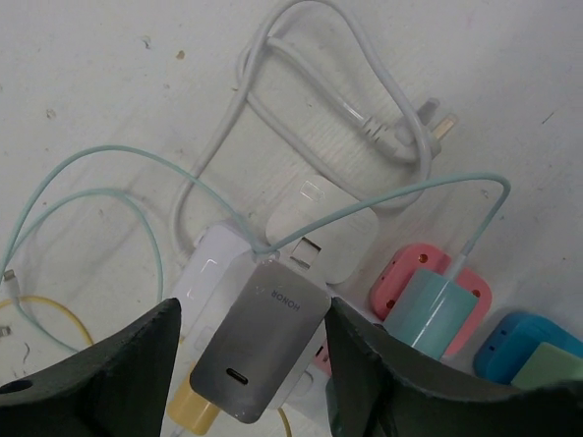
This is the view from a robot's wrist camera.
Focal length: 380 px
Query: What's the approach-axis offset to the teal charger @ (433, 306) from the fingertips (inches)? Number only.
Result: 1.0
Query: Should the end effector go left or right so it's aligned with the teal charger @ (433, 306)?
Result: right
